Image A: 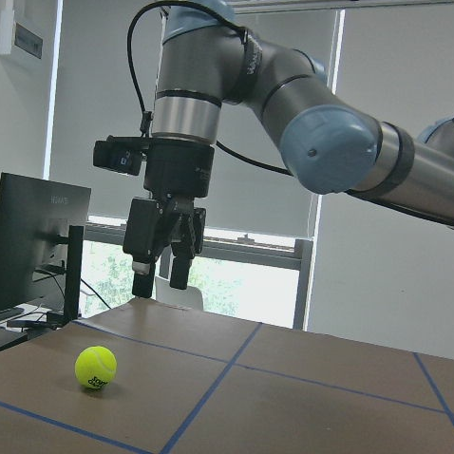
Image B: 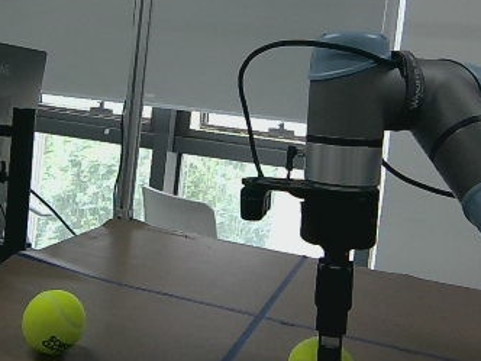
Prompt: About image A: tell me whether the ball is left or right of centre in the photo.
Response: Left

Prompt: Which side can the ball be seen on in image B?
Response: Left

